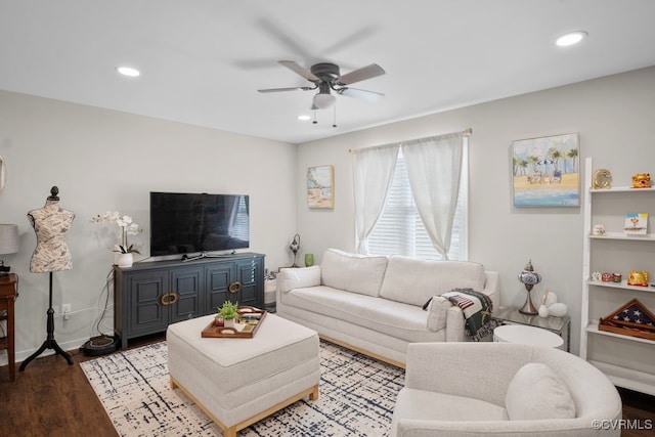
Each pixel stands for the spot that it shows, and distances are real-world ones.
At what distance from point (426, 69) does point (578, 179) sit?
1631 millimetres

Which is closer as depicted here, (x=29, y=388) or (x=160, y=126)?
(x=29, y=388)

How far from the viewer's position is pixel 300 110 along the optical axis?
3727mm

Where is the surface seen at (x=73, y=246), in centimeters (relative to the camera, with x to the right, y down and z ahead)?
(-261, 28, 350)

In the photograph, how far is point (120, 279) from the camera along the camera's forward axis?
3.46 metres

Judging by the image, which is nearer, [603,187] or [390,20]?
[390,20]

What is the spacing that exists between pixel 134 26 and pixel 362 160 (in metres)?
3.06

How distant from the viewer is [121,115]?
3791mm

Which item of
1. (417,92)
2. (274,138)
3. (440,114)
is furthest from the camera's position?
(274,138)

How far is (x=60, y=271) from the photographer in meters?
3.42

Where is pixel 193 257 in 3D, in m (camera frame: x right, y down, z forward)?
(-1.66, 0.48, 4.23)

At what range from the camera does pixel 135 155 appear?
3.91 metres

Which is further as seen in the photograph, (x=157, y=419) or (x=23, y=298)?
(x=23, y=298)

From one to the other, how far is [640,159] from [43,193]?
5.26m

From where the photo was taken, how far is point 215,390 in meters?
2.08

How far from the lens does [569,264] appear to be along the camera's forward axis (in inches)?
118

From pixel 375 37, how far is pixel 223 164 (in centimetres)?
306

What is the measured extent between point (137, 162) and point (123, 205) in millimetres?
520

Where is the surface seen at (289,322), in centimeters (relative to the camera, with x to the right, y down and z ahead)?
(-31, 84, 275)

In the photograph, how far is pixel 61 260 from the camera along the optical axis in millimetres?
3057

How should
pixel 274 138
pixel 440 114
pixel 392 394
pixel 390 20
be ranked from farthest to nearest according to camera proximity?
pixel 274 138 > pixel 440 114 > pixel 392 394 > pixel 390 20

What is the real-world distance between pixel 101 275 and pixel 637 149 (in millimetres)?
5118

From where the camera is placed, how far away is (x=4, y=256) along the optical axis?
3.14 m
